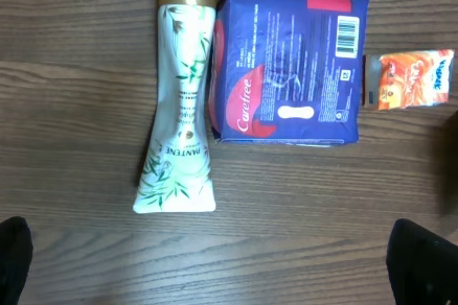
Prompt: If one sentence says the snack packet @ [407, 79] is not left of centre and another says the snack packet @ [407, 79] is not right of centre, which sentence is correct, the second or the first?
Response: The first.

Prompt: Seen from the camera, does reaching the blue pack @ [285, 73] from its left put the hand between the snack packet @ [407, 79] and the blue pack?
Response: No.

